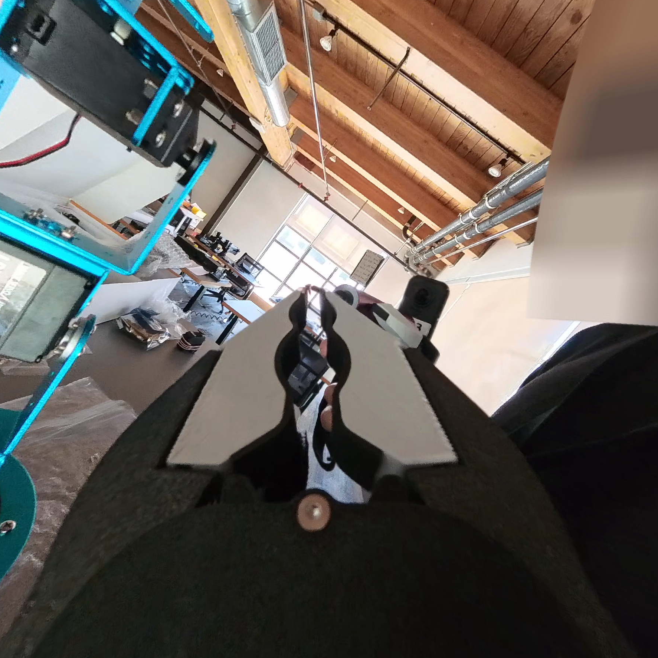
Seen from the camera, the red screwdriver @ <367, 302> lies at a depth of 19.1 centimeters.
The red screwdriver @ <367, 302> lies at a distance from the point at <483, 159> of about 387.5 centimeters.
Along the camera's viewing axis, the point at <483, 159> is 320.8 centimeters out.
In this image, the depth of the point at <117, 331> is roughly 50.0 centimeters.
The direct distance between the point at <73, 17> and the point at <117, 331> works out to 50.6 centimeters.
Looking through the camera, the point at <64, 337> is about 12.1 centimeters away.
